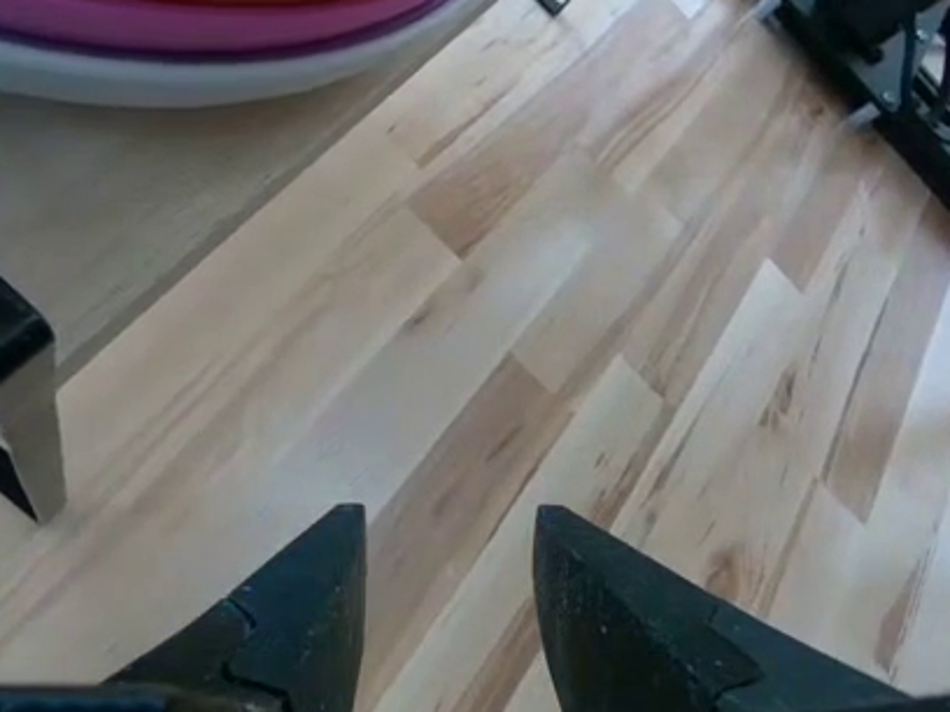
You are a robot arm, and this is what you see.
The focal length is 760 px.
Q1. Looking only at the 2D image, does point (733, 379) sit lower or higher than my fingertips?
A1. Higher.

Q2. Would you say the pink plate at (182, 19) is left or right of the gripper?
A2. Left.

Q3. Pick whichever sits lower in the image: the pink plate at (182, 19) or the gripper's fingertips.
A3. The gripper's fingertips.

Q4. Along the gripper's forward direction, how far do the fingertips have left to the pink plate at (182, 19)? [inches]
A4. 1.0 in.

